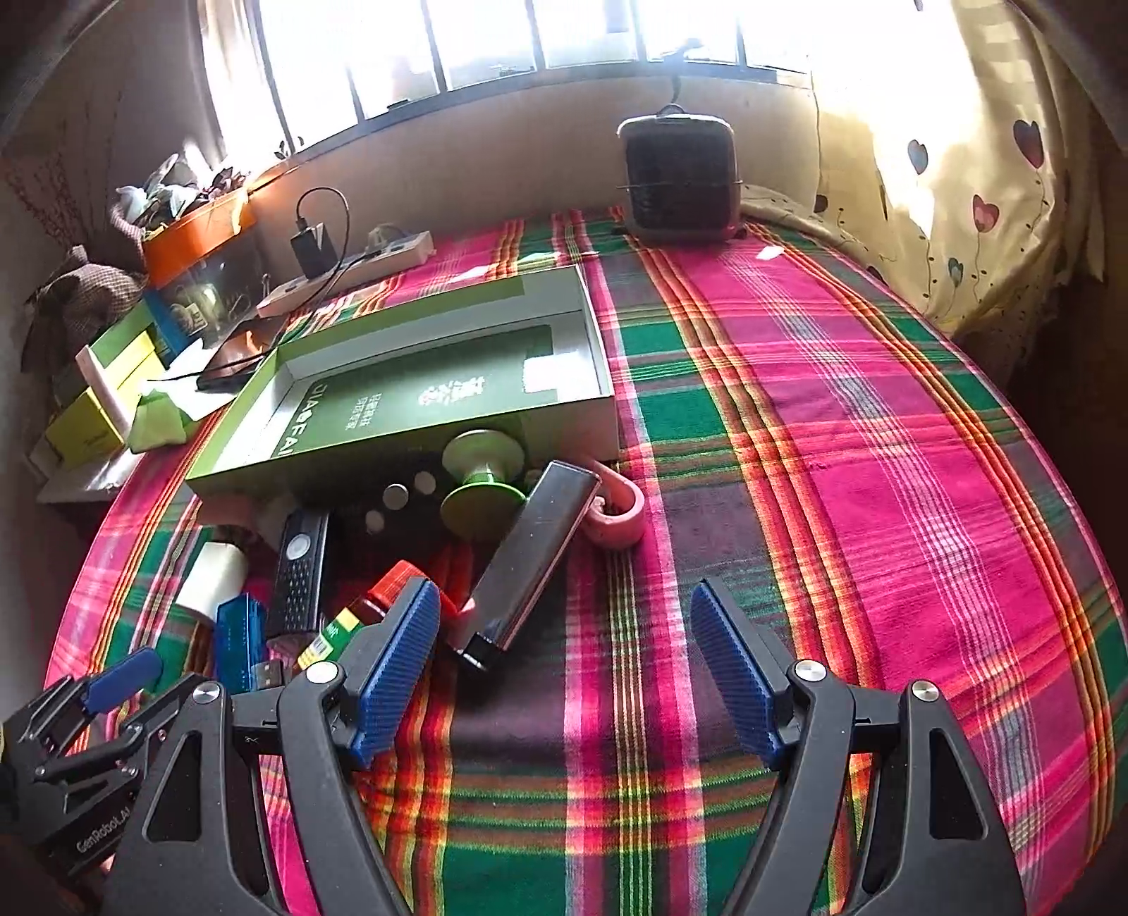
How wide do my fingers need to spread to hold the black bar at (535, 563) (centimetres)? approx. 2.0 centimetres
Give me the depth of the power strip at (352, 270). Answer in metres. approx. 0.445 metres
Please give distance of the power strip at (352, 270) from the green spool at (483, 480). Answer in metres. approx. 0.440 metres
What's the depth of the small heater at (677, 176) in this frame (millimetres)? approx. 322 millimetres
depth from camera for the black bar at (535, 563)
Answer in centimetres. approx. 13.8 centimetres
